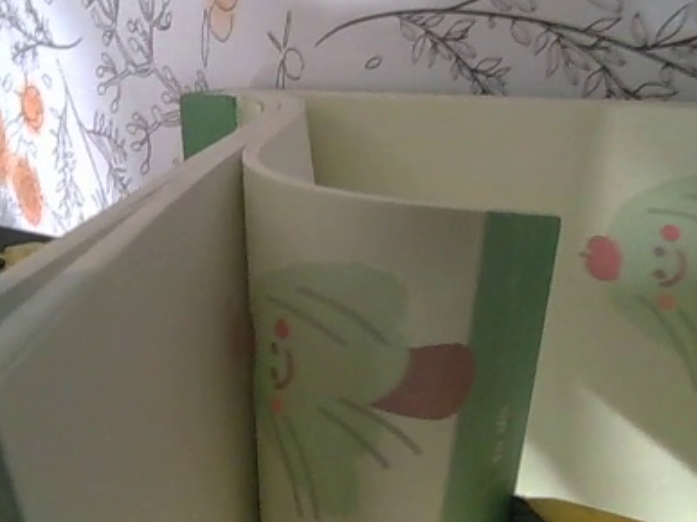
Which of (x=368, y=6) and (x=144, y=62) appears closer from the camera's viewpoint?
(x=368, y=6)

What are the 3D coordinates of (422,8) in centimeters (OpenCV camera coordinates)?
(1.3, -4.5, 12.6)

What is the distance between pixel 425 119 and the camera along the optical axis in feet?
0.39

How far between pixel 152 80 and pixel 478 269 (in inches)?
6.23

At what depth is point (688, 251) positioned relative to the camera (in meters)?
0.10

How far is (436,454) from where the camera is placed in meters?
0.07

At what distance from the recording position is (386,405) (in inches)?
2.62

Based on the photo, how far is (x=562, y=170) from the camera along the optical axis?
105 mm

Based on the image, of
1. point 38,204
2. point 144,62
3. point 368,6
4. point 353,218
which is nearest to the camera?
point 353,218

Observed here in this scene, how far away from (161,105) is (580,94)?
0.12 metres

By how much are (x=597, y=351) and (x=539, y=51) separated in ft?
0.15

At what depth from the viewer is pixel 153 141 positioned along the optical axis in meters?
0.20

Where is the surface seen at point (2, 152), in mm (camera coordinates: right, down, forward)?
(-152, -48, 297)

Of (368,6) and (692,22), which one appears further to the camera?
(368,6)

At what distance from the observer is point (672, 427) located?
103 mm

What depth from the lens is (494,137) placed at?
0.11 metres

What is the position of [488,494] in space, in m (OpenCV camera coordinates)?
(0.015, 0.025, 0.075)

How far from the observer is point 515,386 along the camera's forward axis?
7.2cm

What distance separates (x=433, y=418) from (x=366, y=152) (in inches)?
2.70

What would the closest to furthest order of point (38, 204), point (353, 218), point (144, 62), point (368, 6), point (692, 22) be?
point (353, 218), point (692, 22), point (368, 6), point (144, 62), point (38, 204)

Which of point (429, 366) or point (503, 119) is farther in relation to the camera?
point (503, 119)

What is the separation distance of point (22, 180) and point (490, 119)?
23.7 centimetres

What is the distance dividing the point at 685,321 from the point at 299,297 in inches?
2.31
